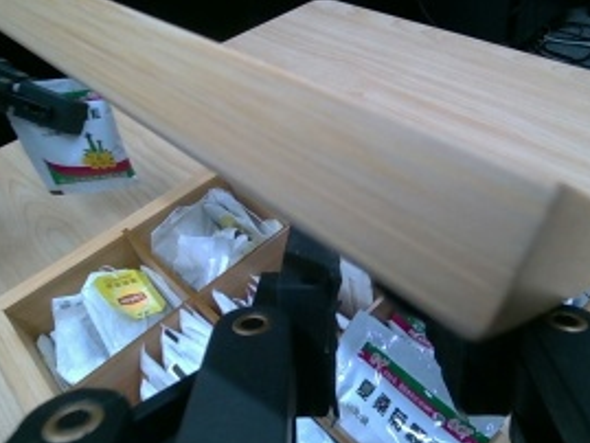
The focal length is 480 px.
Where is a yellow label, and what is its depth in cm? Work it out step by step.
Pixel: (126, 288)
Endpoints: (115, 308), (146, 277)
Size in the image = sqrt((146 - 115)^2 + (308 - 277)^2) = 44 px
Physical size: about 2.3 cm
Distance from the camera = focal length * physical size / size in the image = 480 * 2.3 / 44 = 25.1 cm
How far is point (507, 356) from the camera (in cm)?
7.5
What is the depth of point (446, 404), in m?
0.175
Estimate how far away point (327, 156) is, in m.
0.062
